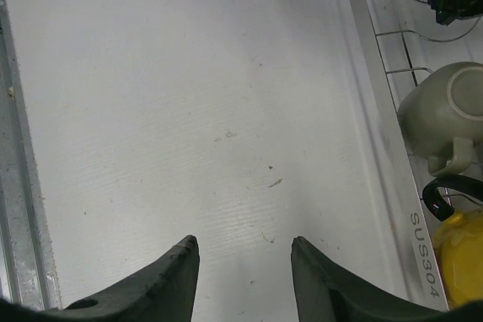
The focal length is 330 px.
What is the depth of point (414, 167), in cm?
29.6
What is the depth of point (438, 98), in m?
0.229
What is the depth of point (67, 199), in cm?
33.0
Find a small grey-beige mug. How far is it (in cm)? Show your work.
Location: (459, 105)
Opposite edges: (422, 81), (481, 141)
Apparent span = √((481 - 422)² + (141 - 81)²) = 84 px
Actual span ≈ 6.1 cm
Distance = focal length · actual span / apparent span = 330 · 6.1 / 84 = 24.0 cm
